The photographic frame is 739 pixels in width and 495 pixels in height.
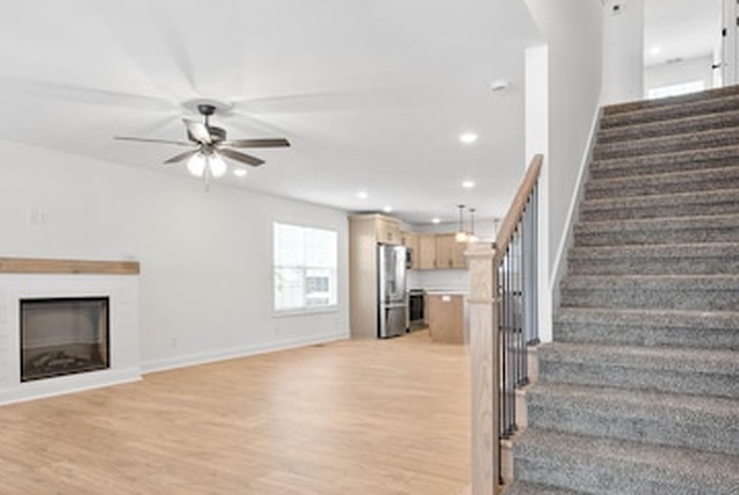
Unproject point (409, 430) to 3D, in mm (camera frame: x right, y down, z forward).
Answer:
(277, 1326, 3585)

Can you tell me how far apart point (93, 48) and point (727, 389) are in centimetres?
365

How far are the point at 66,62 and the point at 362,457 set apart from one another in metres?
3.00

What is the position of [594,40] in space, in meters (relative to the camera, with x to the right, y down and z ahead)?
(1.80, -1.65, 4.33)

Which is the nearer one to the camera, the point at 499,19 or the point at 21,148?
the point at 499,19

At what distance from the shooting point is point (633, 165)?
3818 mm

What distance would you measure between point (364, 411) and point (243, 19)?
9.72 feet

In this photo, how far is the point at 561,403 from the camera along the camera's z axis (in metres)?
2.32

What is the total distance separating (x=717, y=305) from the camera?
2.68 metres

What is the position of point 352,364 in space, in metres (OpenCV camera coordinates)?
(-0.24, 1.53, 6.43)

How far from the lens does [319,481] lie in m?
2.63

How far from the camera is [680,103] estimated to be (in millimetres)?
4242

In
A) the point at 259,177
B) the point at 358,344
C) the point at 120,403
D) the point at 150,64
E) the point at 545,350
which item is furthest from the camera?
the point at 358,344

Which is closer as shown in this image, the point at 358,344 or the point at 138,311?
the point at 138,311

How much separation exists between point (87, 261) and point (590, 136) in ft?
15.7

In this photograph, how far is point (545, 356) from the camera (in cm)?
256

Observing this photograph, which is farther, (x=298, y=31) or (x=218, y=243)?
(x=218, y=243)

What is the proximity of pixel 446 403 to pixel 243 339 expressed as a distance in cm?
383

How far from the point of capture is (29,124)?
13.9 ft

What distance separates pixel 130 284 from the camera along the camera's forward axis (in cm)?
549

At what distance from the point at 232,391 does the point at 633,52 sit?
571 cm

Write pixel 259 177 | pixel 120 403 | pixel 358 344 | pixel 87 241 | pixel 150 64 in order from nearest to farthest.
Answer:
1. pixel 150 64
2. pixel 120 403
3. pixel 87 241
4. pixel 259 177
5. pixel 358 344

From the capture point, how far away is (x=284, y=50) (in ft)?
10.1
